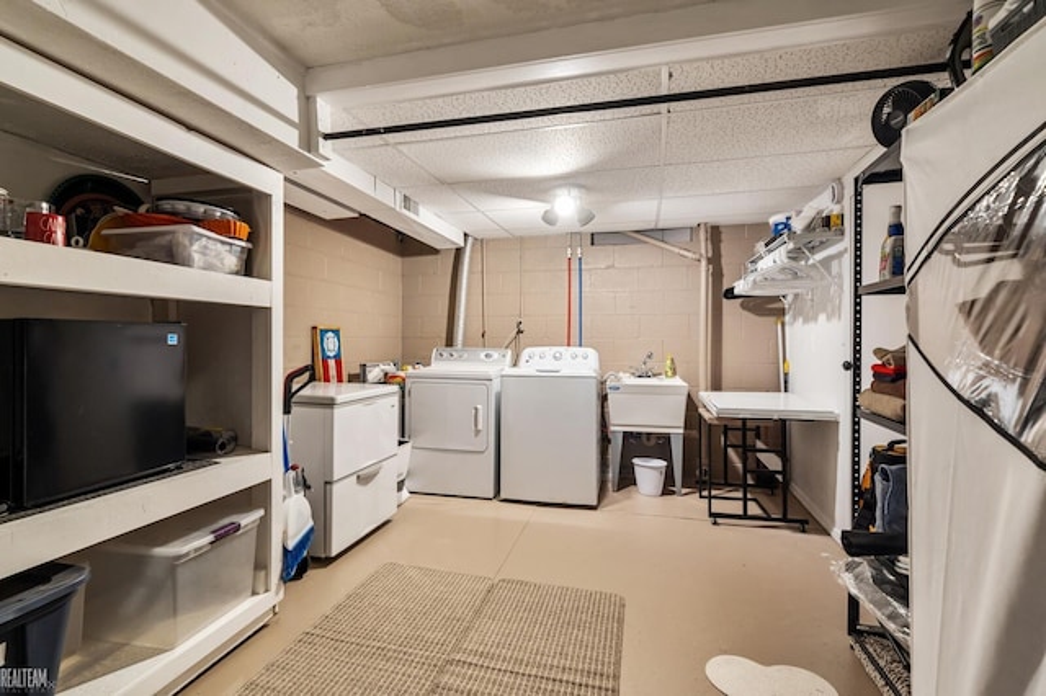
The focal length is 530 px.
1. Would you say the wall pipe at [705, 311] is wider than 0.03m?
yes
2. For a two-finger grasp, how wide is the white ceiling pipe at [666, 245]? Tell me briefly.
About 0.05m across.
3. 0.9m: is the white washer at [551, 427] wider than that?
no
